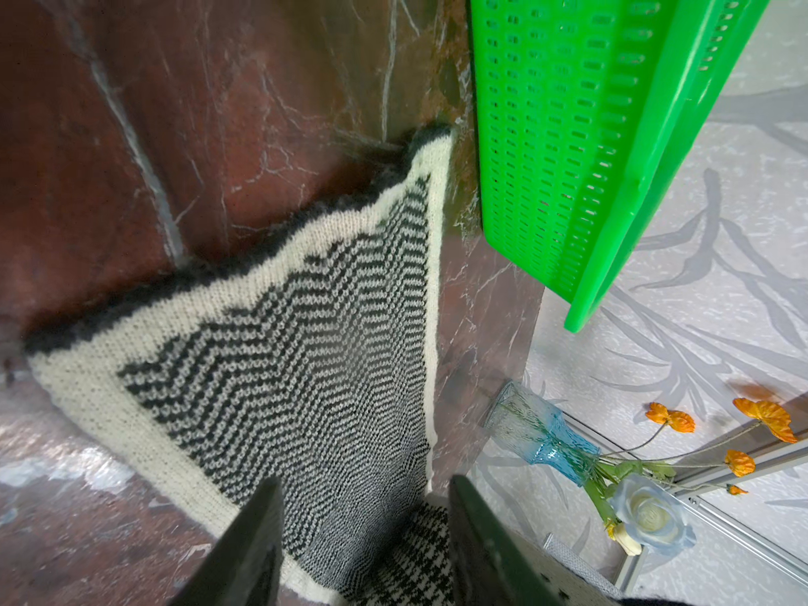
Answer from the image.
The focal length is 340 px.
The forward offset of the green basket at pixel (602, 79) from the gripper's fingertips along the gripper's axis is 87 mm.
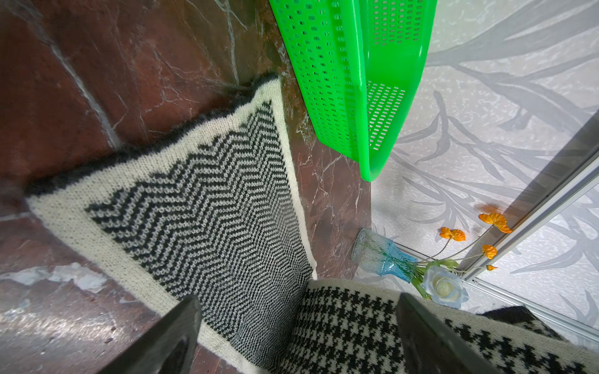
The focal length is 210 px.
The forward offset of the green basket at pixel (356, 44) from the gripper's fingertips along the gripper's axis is 106 mm.
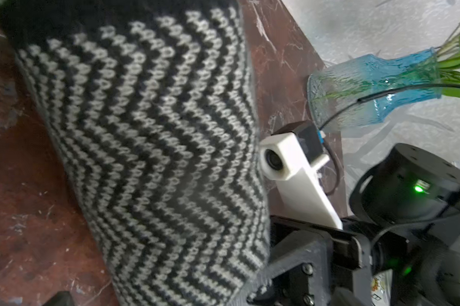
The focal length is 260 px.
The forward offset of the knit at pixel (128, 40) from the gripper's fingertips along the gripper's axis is 33 mm.
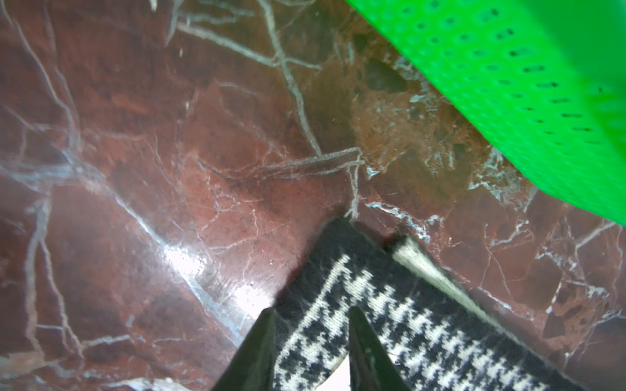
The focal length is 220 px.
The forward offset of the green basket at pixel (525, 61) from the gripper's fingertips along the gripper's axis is 10 mm.
